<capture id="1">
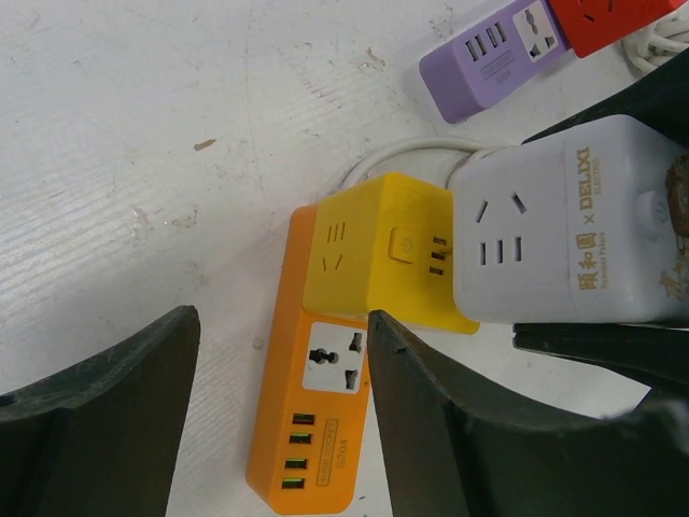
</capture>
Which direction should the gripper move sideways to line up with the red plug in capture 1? Right
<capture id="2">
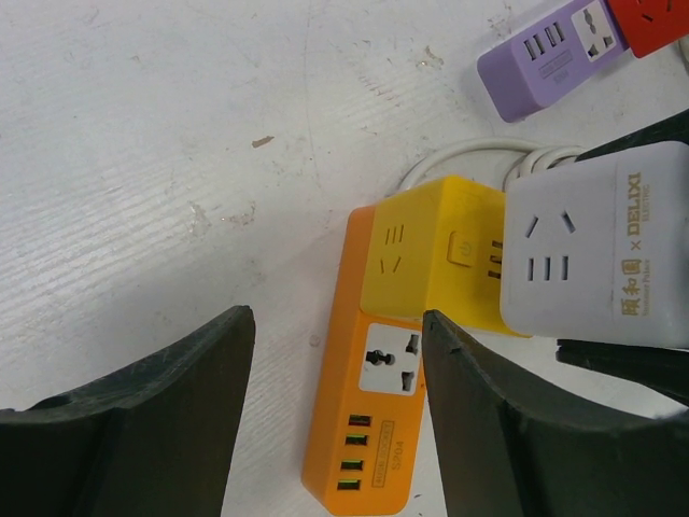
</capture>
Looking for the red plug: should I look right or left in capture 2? Right
